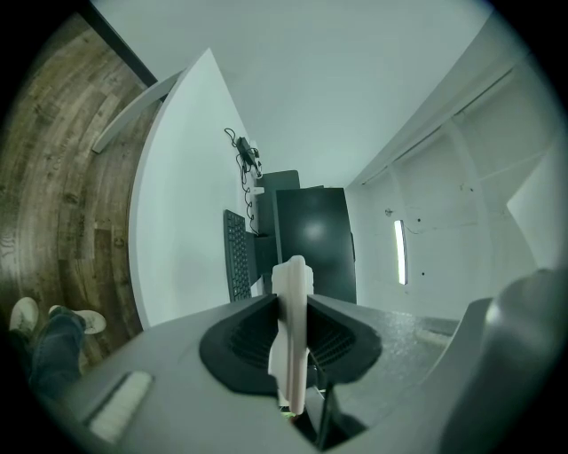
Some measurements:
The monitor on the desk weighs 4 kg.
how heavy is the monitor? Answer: The monitor weighs 4 kg.
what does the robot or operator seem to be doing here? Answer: It looks like the gripper is being held up near a computer desk, but the exact task isn't clear.
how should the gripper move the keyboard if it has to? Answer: Grip it gently by an edge and slide it slowly, keeping clear of the keys and any cables.
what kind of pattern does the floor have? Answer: The floor has a brown wood-grain plank pattern.
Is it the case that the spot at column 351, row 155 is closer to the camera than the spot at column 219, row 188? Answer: no
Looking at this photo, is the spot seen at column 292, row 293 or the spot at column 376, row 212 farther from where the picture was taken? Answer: The spot at column 376, row 212, I'd say.
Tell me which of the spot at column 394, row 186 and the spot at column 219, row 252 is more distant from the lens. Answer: The spot at column 394, row 186, it's more distant.
